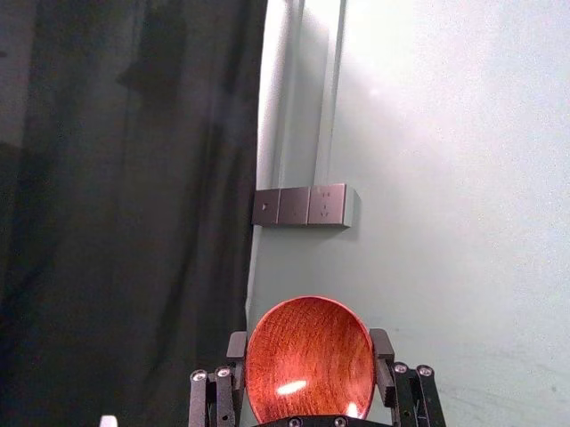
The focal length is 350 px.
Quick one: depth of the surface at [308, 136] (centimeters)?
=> 84.7 centimeters
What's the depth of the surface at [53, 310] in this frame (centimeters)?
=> 66.1 centimeters
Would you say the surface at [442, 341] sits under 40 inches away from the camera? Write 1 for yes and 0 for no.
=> 1
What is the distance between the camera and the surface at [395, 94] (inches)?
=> 28.3 inches
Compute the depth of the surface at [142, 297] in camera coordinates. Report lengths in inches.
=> 29.9 inches
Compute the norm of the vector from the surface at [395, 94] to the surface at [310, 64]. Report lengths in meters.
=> 0.265 meters
